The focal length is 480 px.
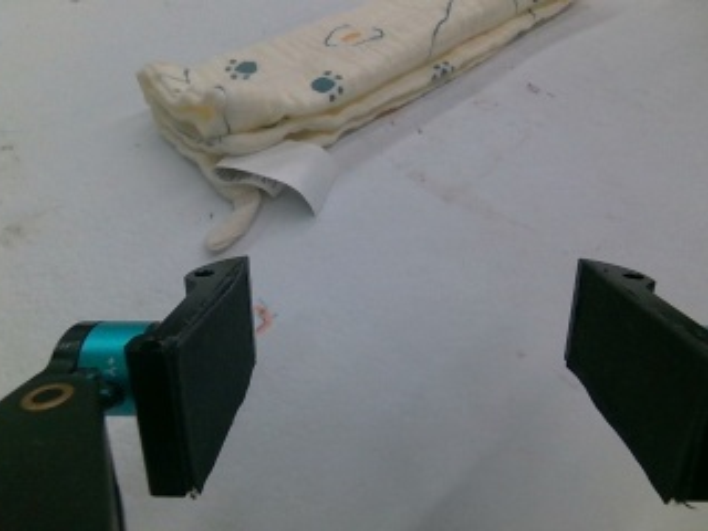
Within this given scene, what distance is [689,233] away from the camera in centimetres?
19.4

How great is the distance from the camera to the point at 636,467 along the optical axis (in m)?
0.139

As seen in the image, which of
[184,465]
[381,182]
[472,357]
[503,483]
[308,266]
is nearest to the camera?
[184,465]

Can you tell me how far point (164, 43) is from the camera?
27.4cm

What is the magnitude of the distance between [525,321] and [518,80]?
15.3 centimetres

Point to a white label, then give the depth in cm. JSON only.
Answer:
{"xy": [277, 175], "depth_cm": 18.7}

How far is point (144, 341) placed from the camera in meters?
0.070

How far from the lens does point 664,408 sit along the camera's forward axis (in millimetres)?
72

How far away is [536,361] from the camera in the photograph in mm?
158

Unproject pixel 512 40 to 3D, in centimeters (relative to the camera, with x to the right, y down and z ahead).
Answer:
(9.4, -13.4, 28.3)

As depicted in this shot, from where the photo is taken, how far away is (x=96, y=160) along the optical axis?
0.213 meters

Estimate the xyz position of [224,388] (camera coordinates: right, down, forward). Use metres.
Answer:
(-0.023, 0.022, 0.086)

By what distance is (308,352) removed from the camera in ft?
0.522

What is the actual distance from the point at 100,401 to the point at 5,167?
0.646 ft

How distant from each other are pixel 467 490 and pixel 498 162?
142 mm

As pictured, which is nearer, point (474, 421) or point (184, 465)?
point (184, 465)

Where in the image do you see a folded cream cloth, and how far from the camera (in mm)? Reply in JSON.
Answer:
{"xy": [339, 71], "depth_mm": 211}

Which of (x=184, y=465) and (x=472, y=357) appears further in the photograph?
(x=472, y=357)

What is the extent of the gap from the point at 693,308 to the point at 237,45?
25.8 cm
